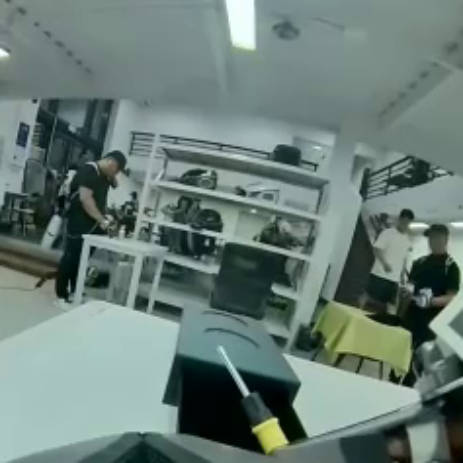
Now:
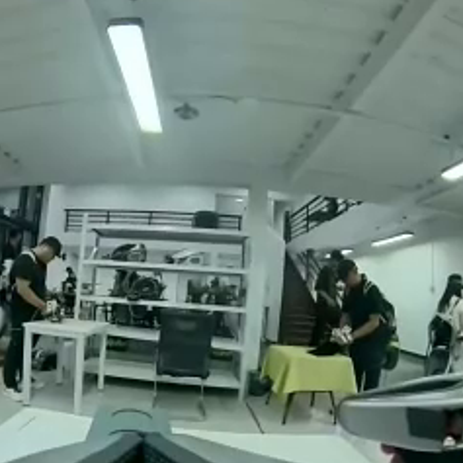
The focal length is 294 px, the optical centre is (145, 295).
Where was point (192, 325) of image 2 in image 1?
[253, 264]
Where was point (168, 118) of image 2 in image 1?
[265, 35]
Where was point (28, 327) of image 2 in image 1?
[86, 238]
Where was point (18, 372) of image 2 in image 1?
[70, 283]
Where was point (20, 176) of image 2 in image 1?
[92, 88]
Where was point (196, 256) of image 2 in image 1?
[269, 193]
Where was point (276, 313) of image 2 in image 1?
[337, 272]
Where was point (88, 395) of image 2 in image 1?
[138, 315]
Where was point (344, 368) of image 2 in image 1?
[403, 340]
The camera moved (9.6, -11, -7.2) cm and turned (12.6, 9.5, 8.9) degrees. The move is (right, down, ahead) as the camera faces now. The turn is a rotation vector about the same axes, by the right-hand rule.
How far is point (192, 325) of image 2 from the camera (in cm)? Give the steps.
Match in image 1: (253, 264)
Lens distortion: small
Without the rotation = (253, 264) rotated by (-12.6, -9.5, -8.9) degrees = (199, 317)
Disparity in y = 317 - 325 = -8 px, too small to triangulate
Depth ≈ 261.3 cm
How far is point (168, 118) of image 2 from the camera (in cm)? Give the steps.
Match in image 1: (265, 35)
Lens distortion: too large to triangulate
Depth ≈ 275.3 cm
